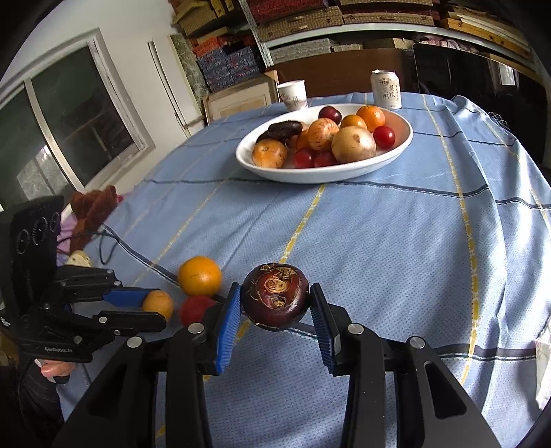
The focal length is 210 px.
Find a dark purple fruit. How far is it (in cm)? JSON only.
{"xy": [274, 291], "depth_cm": 11.0}
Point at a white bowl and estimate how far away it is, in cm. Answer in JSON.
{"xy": [289, 174], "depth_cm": 20.8}
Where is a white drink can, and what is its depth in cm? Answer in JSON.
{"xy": [385, 83], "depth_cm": 31.1}
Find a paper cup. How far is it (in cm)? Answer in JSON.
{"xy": [293, 91], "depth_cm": 42.3}
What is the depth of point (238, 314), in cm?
10.8
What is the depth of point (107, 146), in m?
1.022
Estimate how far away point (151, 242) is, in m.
0.269
